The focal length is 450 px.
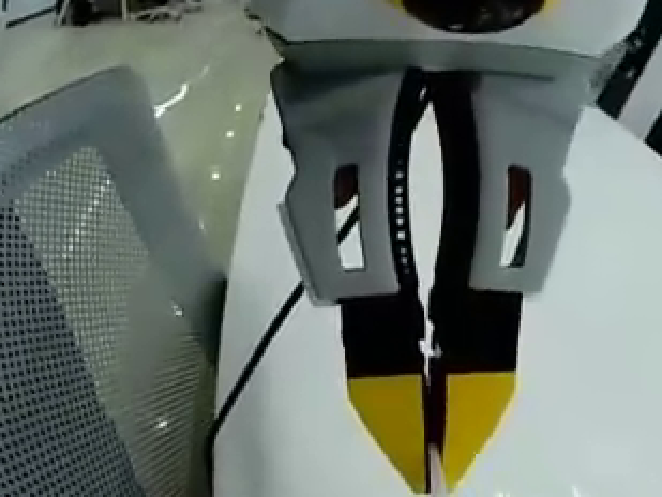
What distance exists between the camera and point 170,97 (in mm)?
2495

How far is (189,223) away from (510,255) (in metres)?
0.253

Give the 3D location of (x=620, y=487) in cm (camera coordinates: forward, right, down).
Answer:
(22.2, 18.4, 15.6)

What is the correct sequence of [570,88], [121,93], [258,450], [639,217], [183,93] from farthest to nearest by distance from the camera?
[183,93] > [639,217] > [121,93] > [258,450] > [570,88]

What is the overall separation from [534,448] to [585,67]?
23.7cm

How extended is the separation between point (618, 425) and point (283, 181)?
364 mm

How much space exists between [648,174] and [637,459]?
0.923 meters

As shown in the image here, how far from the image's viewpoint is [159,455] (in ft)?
0.695

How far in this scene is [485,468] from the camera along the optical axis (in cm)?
22.7

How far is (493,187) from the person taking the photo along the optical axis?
12.1 centimetres

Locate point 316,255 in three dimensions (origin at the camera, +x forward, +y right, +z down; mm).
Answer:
(134, -4, 2)

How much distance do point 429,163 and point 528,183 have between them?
447 millimetres

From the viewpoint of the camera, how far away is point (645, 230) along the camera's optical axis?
0.593m

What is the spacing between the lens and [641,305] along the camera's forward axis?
40.8 cm

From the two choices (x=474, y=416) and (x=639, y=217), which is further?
(x=639, y=217)

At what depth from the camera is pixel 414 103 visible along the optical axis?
0.127m

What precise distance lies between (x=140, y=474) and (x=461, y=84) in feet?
0.721

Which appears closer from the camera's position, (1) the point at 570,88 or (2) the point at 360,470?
(1) the point at 570,88

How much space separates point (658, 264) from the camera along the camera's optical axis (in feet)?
1.652

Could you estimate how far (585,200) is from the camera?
1.994 feet

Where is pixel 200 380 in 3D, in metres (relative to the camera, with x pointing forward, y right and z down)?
(0.272, -0.086, 0.079)

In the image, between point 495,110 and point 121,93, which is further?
point 121,93

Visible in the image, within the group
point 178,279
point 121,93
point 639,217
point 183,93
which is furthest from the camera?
point 183,93
